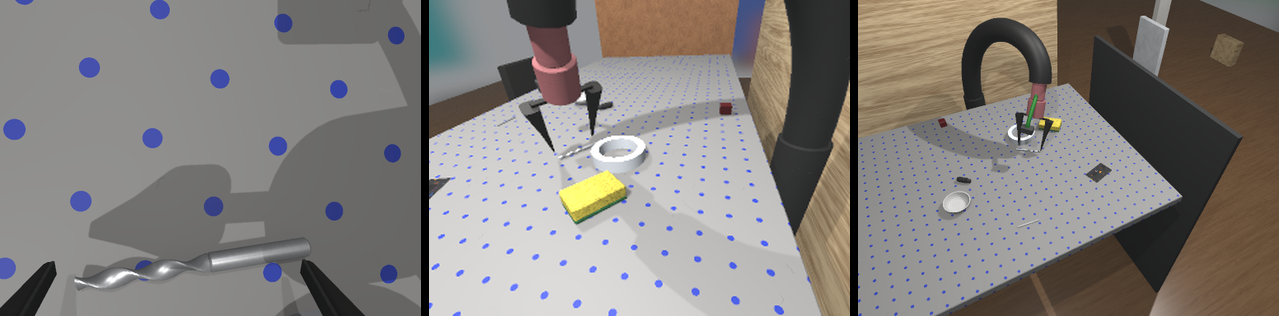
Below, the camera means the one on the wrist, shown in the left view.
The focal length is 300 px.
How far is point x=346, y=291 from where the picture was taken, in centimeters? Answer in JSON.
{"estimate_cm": 13.8}
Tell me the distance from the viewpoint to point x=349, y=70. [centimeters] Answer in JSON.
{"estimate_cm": 14.1}
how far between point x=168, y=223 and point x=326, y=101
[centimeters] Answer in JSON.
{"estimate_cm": 8.7}
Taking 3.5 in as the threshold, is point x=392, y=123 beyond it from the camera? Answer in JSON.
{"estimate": true}
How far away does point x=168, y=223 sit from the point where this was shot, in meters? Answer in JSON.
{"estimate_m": 0.124}
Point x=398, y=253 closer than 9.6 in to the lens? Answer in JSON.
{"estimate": true}
